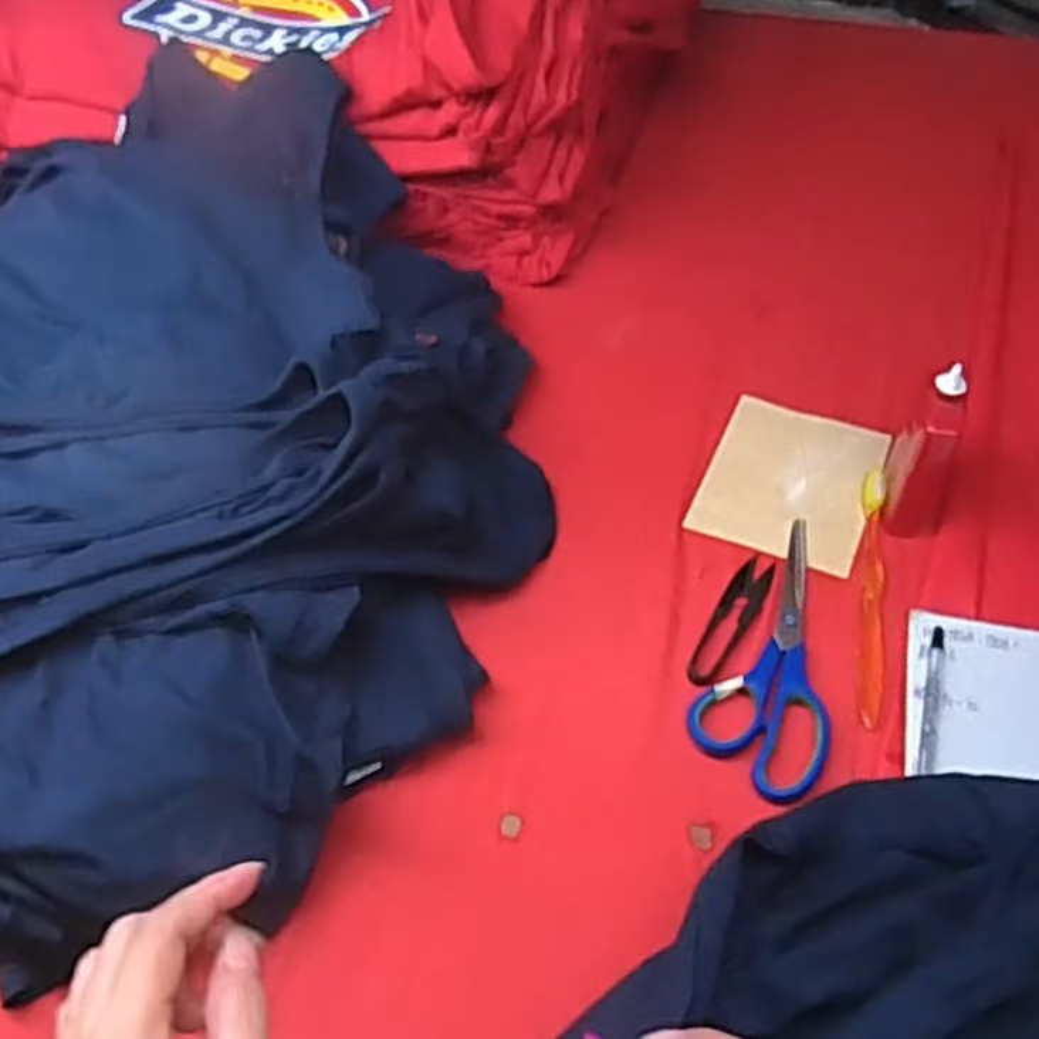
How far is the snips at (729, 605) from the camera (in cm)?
59.5
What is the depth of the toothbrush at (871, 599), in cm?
59.4
